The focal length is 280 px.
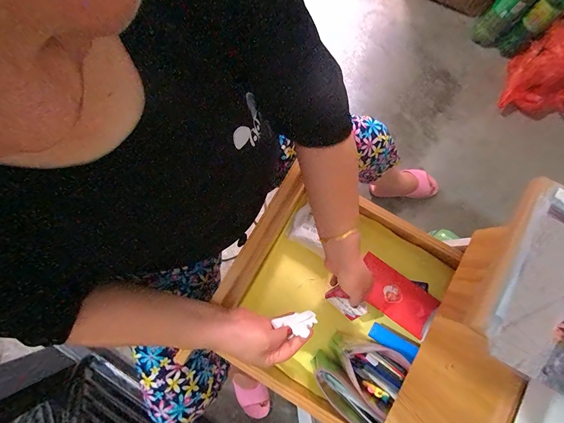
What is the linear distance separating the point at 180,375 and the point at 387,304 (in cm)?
39.3

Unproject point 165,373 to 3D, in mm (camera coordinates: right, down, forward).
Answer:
(-197, 273, 470)

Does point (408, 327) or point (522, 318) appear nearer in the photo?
point (522, 318)

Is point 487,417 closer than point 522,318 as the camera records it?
No

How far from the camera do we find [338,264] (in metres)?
0.419

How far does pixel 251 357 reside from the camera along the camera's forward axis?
0.369m

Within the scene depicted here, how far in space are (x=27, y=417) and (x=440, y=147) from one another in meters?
1.648

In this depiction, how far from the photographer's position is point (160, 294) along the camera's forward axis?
1.275 ft

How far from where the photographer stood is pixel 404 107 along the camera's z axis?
111.2 centimetres

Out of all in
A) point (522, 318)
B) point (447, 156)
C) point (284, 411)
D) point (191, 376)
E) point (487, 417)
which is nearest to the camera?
point (522, 318)

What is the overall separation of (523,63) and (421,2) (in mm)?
457

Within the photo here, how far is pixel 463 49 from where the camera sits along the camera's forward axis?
43.66 inches

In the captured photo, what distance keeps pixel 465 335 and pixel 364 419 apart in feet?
0.774

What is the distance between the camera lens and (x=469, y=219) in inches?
38.05

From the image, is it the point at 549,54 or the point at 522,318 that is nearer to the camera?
the point at 522,318

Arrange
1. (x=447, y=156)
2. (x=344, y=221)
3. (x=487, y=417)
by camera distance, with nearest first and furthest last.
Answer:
(x=487, y=417), (x=344, y=221), (x=447, y=156)

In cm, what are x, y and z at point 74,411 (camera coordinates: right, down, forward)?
(-62.7, 60.2, 83.9)

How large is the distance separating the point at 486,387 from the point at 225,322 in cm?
30.1

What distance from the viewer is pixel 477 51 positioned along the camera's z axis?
1.095m

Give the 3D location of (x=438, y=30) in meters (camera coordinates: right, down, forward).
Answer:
(0.630, -0.728, 1.120)

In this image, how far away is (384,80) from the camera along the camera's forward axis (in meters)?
1.134

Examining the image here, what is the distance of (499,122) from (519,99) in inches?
3.75

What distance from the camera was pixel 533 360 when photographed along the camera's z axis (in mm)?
215
